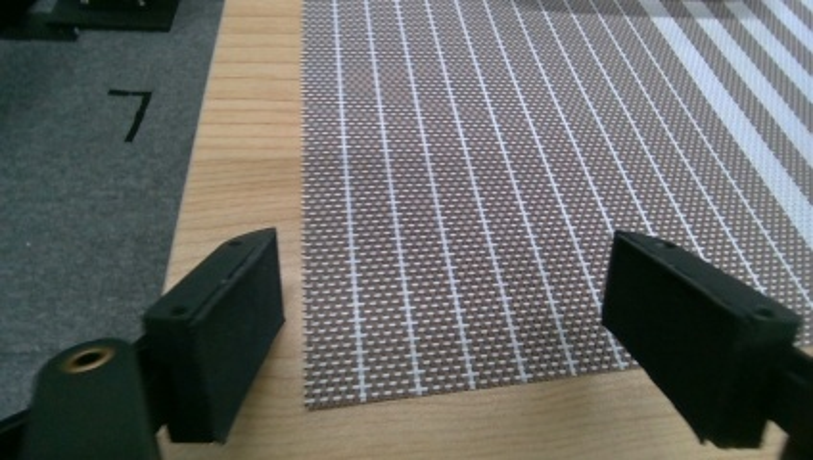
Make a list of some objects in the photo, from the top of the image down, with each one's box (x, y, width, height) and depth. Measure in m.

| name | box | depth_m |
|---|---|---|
| brown striped woven placemat | [303, 0, 510, 408] | 0.130 |
| black metal base | [0, 13, 79, 29] | 1.071 |

